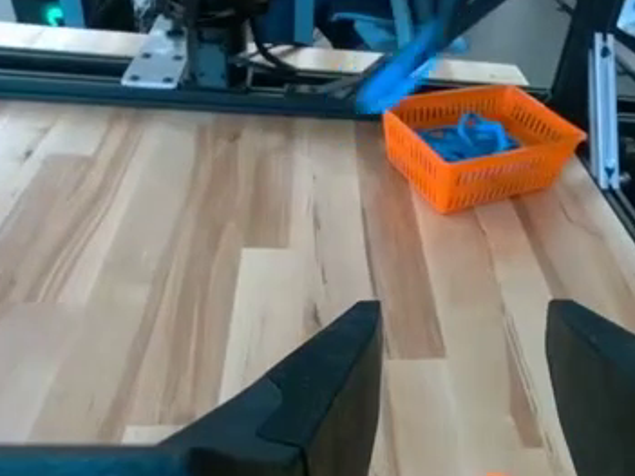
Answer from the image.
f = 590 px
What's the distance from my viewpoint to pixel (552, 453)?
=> 0.303 m.
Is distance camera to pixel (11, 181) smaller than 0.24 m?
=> No.
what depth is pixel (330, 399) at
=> 0.068 m.
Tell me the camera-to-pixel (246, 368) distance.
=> 0.349 m.
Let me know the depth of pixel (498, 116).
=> 0.550 m.
